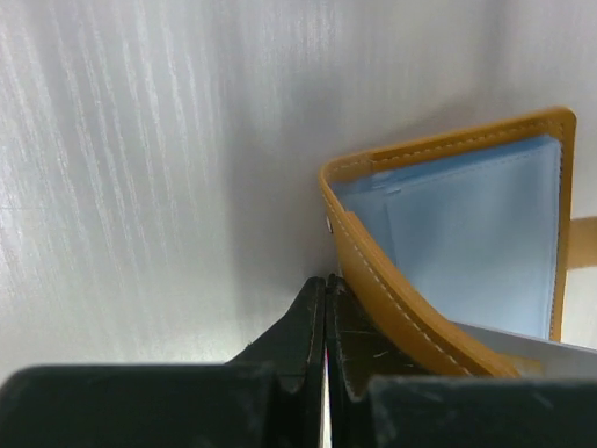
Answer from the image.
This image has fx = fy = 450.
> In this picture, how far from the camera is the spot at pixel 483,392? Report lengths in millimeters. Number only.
32
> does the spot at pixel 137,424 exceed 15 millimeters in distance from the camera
Yep.
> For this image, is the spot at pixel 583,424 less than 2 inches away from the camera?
Yep.
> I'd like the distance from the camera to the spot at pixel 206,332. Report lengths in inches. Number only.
5.7
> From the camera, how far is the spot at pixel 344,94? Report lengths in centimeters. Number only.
12.5
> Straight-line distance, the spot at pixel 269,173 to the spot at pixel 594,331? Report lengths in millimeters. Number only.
180
